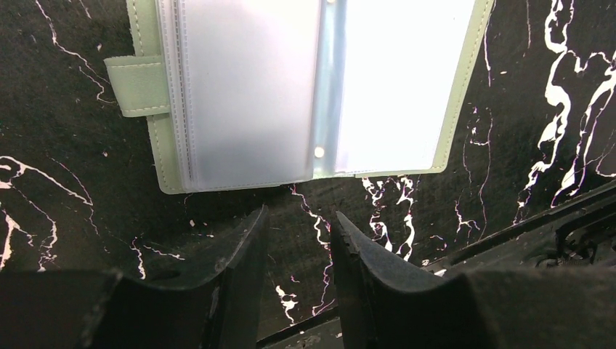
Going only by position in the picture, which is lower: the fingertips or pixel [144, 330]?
pixel [144, 330]
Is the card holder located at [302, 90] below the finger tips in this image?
no
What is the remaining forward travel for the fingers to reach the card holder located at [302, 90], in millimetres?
35 mm
